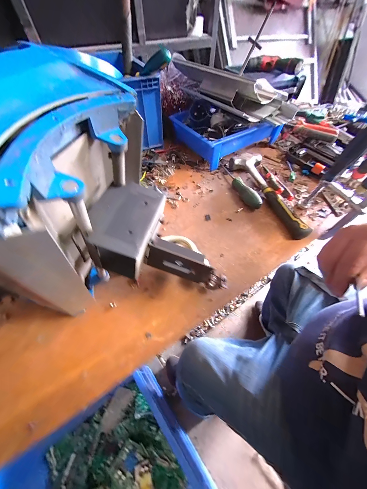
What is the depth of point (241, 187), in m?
0.470
